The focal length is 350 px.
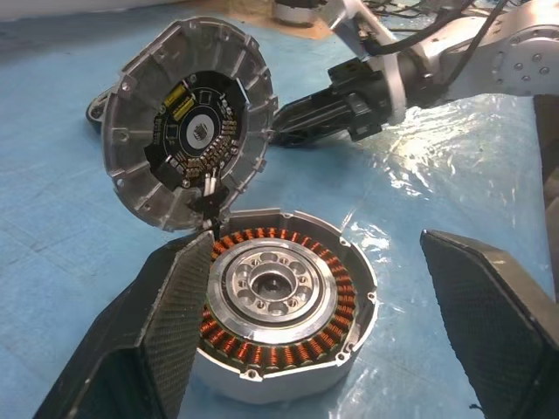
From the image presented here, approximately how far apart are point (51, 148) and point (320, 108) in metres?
0.221

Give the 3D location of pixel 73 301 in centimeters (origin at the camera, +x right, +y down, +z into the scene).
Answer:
(-10.4, 4.5, 17.1)

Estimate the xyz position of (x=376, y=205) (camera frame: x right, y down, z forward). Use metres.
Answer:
(0.070, -0.005, 0.249)

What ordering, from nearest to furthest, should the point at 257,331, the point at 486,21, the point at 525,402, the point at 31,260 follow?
1. the point at 525,402
2. the point at 257,331
3. the point at 31,260
4. the point at 486,21

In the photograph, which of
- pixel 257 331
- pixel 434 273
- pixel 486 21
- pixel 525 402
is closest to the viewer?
pixel 525 402

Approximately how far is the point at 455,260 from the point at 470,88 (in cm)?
23.2

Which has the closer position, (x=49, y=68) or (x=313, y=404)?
(x=313, y=404)

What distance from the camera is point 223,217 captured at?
17.7 centimetres

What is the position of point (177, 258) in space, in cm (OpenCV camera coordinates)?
(-2.4, 1.1, 7.9)

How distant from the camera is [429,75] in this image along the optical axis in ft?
0.848

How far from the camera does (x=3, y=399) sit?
136 millimetres

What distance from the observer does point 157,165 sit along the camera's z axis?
5.52 inches

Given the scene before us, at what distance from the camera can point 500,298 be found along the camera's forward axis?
0.067 metres

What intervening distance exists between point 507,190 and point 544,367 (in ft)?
0.866

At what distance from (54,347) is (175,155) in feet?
0.338

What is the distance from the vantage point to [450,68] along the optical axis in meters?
0.253

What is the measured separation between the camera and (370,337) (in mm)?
169

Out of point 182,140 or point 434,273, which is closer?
point 434,273

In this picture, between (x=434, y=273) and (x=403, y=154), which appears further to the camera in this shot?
(x=403, y=154)

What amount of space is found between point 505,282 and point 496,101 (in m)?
0.454

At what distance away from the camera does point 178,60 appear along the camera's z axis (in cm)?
12.4

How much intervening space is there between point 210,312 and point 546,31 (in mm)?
267

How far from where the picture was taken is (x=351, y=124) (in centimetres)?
27.4
